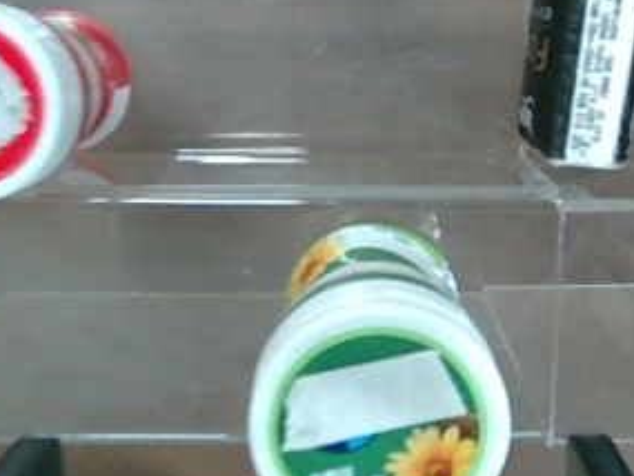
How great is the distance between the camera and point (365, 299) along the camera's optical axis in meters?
0.184

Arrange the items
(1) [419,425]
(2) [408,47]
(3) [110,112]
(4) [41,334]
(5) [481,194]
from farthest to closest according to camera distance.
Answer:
(2) [408,47] → (4) [41,334] → (3) [110,112] → (5) [481,194] → (1) [419,425]

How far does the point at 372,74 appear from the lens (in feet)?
1.278

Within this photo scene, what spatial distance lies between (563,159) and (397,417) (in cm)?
11.4

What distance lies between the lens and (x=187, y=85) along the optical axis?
0.395 metres

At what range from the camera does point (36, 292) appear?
344 mm

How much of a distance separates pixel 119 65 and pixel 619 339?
19.1cm

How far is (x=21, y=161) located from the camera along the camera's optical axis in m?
0.235

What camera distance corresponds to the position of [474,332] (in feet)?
0.614

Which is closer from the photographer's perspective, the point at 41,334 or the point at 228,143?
the point at 41,334

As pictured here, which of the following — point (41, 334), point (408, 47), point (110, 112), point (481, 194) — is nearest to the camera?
point (481, 194)

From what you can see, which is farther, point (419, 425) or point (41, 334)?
point (41, 334)

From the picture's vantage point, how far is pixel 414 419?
184 millimetres

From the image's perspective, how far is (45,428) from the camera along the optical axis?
0.275 m

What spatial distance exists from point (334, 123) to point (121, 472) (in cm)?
20.2

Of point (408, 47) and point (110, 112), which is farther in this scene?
point (408, 47)

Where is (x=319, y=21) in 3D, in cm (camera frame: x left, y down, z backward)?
(-0.1, -9.9, -38.6)

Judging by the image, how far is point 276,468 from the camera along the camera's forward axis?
187 millimetres

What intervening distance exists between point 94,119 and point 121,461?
225 millimetres

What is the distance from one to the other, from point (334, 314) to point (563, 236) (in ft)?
0.342

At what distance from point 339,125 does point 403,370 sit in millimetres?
229

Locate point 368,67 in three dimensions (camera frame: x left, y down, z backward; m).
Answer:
(-0.024, -0.079, -0.389)

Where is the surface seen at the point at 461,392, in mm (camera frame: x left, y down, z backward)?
(-31, 32, -183)
